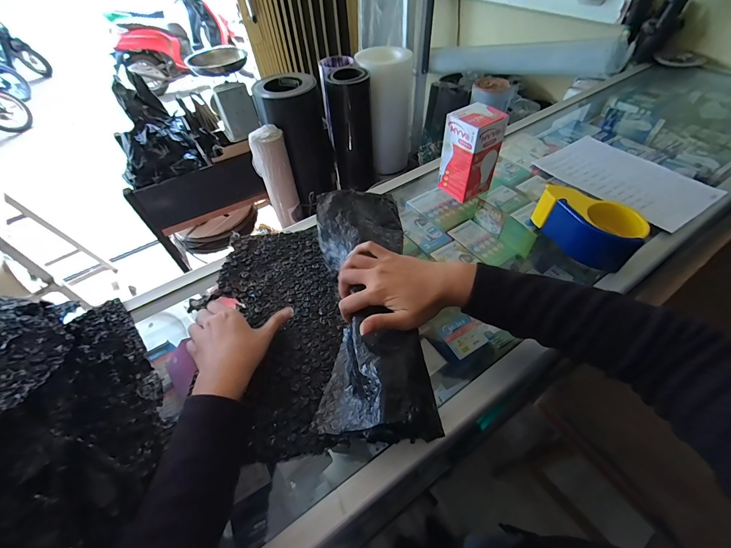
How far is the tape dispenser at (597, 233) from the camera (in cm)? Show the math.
Endpoints: (537, 201), (636, 251)
Actual span ≈ 16.0 cm
Span in the image = √((636 - 537)² + (251 - 201)²) = 111 px
Focal length ≈ 310 px
Depth = focal length × actual span / span in the image = 310 × 16.0 / 111 = 44.7 cm
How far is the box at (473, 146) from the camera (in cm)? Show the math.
Endpoints: (485, 104), (457, 201)
Actual span ≈ 16.6 cm
Span in the image = √((485 - 457)² + (201 - 104)²) = 101 px
Depth = focal length × actual span / span in the image = 310 × 16.6 / 101 = 51.0 cm
